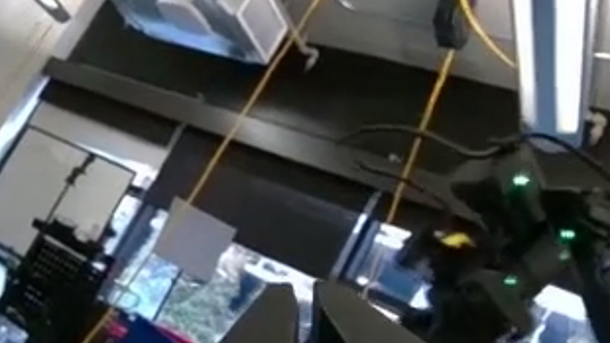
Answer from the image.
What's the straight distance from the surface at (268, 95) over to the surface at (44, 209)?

around 157 centimeters

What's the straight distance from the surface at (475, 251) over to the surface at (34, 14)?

around 467 centimeters

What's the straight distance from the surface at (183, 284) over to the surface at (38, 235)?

around 129 centimeters

